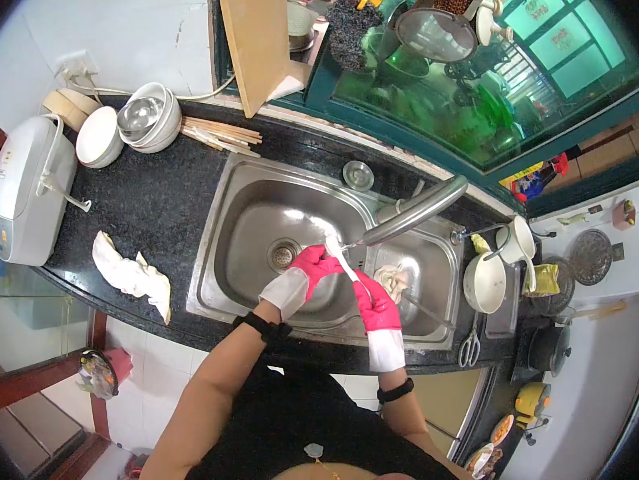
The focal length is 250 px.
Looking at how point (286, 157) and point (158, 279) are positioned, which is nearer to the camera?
point (158, 279)

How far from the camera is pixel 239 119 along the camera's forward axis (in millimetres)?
517

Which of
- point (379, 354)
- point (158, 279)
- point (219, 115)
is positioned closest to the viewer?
point (379, 354)

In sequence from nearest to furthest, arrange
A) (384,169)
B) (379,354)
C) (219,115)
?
(379,354) → (219,115) → (384,169)

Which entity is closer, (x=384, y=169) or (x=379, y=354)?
(x=379, y=354)

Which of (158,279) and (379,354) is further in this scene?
(158,279)

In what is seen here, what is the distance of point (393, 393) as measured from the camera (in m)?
0.37

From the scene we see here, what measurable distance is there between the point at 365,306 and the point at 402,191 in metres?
0.36

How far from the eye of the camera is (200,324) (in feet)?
1.49

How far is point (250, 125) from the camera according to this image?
534 mm

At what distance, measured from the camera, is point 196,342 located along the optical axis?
438 mm

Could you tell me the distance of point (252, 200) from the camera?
66.0cm

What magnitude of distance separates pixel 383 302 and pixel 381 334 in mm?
59

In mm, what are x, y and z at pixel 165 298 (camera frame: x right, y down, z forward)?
(-320, 124, 429)

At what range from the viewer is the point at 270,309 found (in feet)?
1.27

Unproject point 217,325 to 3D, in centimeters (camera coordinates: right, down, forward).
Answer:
(-21.6, 18.2, 46.6)

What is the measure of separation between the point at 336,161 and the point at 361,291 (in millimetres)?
337

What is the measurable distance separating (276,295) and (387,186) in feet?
1.40

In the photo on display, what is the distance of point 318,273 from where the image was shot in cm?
43.9

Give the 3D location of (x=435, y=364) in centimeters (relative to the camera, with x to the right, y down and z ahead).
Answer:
(34.1, 36.0, 59.0)

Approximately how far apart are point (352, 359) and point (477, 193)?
61.4 cm

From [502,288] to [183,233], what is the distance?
93.2 centimetres

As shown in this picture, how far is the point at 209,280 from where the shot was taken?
19.23 inches
